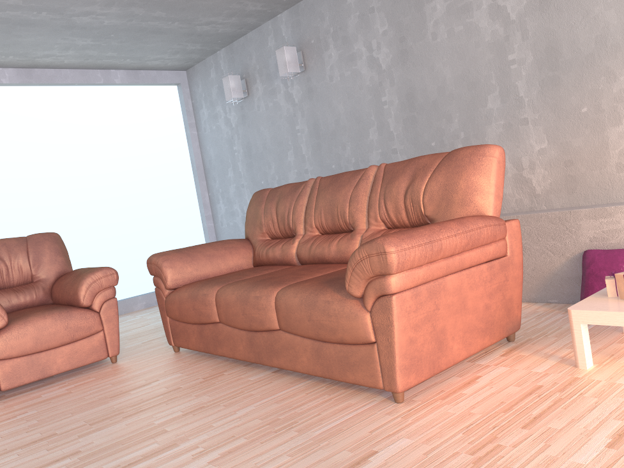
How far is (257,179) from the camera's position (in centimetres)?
564

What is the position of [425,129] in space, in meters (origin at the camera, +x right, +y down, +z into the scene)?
(0.80, -0.73, 3.99)

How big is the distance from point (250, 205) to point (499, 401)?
7.99 feet

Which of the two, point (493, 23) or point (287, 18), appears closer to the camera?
point (493, 23)

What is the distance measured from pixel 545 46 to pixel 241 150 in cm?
325

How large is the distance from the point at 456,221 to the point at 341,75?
8.24ft

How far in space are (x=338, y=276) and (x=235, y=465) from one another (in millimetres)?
1030

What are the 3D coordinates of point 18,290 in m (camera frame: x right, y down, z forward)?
(-1.97, 0.38, 3.82)

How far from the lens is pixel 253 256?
3.86 meters

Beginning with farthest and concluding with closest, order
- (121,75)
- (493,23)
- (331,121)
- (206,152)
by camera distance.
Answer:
1. (206,152)
2. (121,75)
3. (331,121)
4. (493,23)

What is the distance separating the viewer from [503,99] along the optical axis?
3.50 m

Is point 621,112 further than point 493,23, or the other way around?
point 493,23

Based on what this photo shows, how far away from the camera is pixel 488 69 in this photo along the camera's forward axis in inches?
139

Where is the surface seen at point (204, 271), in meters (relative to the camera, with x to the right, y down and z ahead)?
(-0.70, 0.24, 3.67)

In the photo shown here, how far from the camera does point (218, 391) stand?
8.94 feet

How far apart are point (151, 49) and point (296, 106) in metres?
1.55

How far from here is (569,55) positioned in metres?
3.15

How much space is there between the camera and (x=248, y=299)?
2827 millimetres

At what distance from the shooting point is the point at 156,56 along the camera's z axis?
559cm

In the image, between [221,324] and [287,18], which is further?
[287,18]

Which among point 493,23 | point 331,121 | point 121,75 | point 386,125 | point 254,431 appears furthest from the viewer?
point 121,75

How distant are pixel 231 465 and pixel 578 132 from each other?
2.57 meters

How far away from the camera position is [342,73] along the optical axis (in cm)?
451
